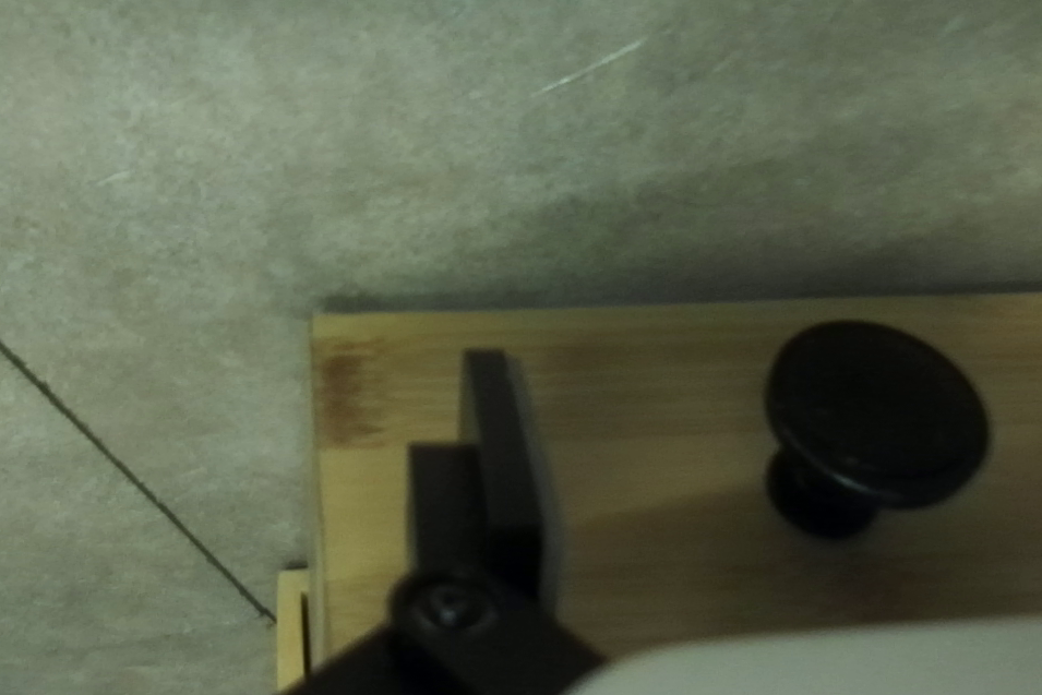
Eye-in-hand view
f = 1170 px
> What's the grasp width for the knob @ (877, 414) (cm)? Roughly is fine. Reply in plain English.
The width of the knob @ (877, 414) is 3 cm.
